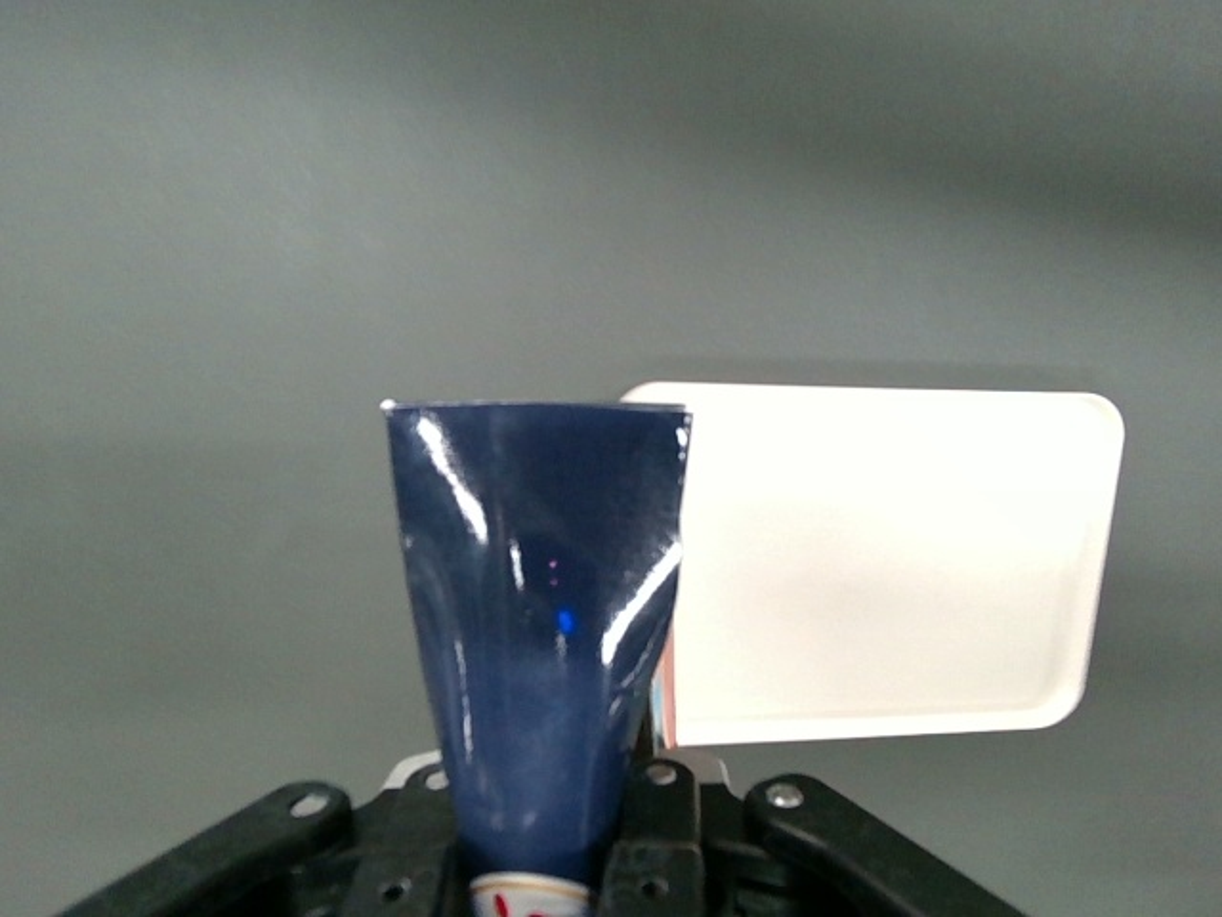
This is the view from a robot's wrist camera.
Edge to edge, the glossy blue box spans 1.3 inches.
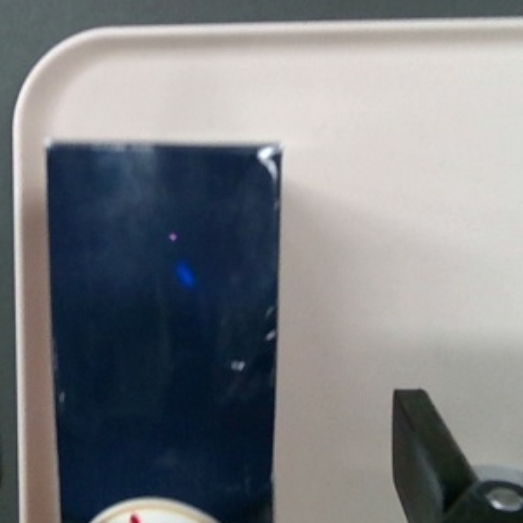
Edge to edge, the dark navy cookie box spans 2.3 inches.
